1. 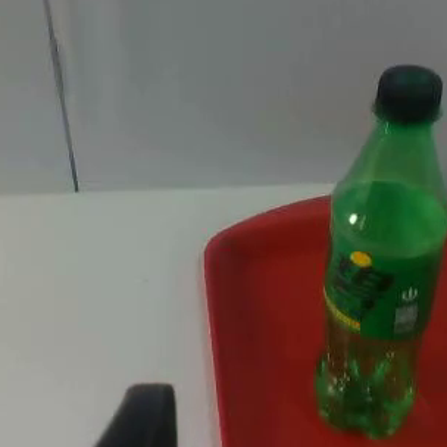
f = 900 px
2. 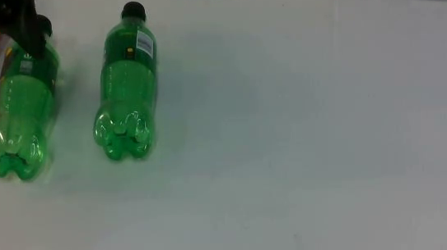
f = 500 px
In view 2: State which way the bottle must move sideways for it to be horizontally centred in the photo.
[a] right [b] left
a
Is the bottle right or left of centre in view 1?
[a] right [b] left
a
